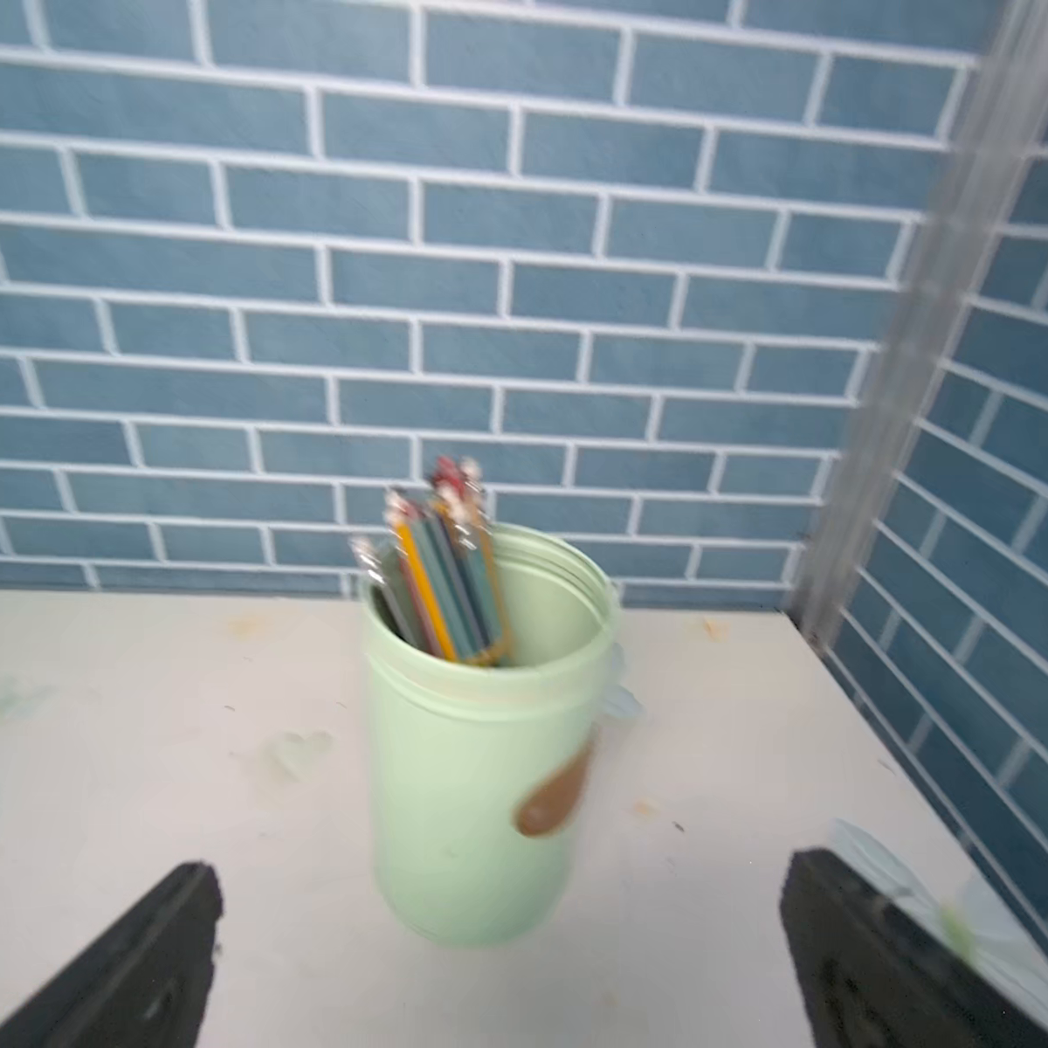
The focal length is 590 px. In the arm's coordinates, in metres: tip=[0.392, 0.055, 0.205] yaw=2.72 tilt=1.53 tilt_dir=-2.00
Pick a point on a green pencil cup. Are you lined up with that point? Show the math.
Green pencil cup: pixel (482, 740)
Spot straight below the gripper: below the image
Offset right in the image ≈ 0.002 m
Offset up in the image ≈ 0.102 m
Image right, in the arm's axes = (cos(yaw), sin(yaw)) = (cos(2.72), sin(2.72)) = (-0.912, 0.409)
Image up, in the arm's axes = (-sin(yaw), cos(yaw)) = (-0.409, -0.912)
Move = offset right * image right + offset up * image up = 0.002 * (-0.912, 0.409) + 0.102 * (-0.409, -0.912) = (-0.044, -0.092) m
Target = tip + move = (0.392, 0.055) + (-0.044, -0.092) = (0.348, -0.037) m
Length of the move = sqrt((-0.044)^2 + (-0.092)^2) = 0.102 m
Lined up (within 0.02 m)? 0.102 >= 0.02, so no
